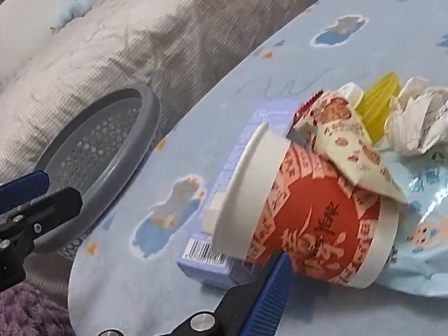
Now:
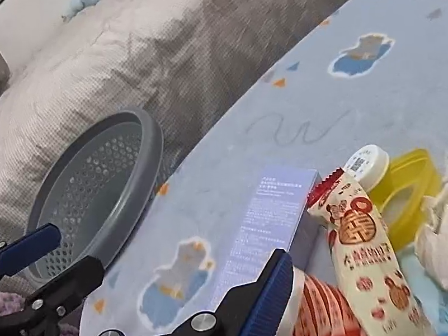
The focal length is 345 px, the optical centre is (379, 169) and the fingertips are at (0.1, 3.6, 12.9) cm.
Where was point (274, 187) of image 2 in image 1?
[265, 116]
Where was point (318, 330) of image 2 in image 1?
[301, 170]
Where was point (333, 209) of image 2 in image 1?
[315, 112]
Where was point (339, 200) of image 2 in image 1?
[321, 102]
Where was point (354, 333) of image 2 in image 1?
[333, 180]
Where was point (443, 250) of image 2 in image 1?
[407, 121]
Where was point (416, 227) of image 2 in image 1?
[385, 118]
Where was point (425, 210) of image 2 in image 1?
[392, 105]
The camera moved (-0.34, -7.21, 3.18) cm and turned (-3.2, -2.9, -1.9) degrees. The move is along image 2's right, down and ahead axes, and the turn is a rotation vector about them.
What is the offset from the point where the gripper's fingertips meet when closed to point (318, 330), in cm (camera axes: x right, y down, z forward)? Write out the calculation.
Match in image 1: (301, 170)
Lens distortion: too large to triangulate
Estimated depth ~ 12.2 cm
Right of the camera ~ -2.4 cm
Down from the camera ~ 6.3 cm
Offset = (right, down, depth) - fingertips = (-2.4, 6.3, 12.2) - (0.1, 3.6, 12.9) = (-2.5, 2.7, -0.7) cm
Between the fingers? no
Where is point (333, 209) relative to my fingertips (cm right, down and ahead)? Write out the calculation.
Match in image 1: (315, 112)
Lens distortion: small
Without the rotation = (315, 112) rotated by (3.2, 2.9, 1.9) degrees = (335, 91)
Parallax in y = 91 - 209 = -118 px
Pixels from centre = 91 - 169 = -78 px
Depth = (focal length * move down - pixels from centre * move ahead) / parallax = (345 * (-7.21) - (-78) * 3.18) / (-118) = (-2487.45 - (-248.04)) / (-118) = -2239.41 / (-118) = 19.0 cm
Right of the camera = (x - centre x) * depth / focal length = (333 - 379) * 19.0 / 345 = -2.5 cm
Down from the camera = (y - centre y) * depth / focal length = (209 - 169) * 19.0 / 345 = 2.2 cm
Offset = (right, down, depth) - fingertips = (-2.5, 2.2, 19.0) - (0.1, 3.6, 12.9) = (-2.6, -1.4, 6.1) cm
Between the fingers? no
